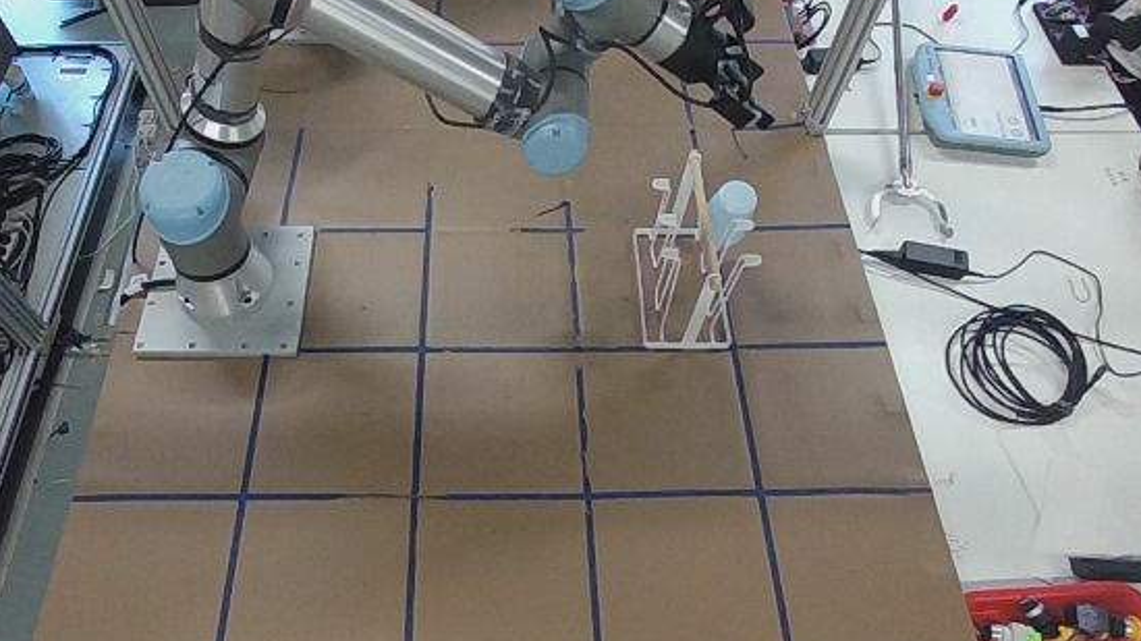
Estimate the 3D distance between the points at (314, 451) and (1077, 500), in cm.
111.4
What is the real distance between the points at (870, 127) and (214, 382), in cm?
132.3
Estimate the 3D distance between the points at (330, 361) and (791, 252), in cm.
76.8
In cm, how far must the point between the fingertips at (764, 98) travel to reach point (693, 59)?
15.1
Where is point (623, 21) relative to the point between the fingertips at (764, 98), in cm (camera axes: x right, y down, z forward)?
-21.0, -3.6, -13.8
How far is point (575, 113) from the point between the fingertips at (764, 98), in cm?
31.7
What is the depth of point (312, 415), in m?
1.127
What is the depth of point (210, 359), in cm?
117.1
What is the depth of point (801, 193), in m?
1.329
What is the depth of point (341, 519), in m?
1.048
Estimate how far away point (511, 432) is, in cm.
111.2
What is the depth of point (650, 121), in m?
1.421
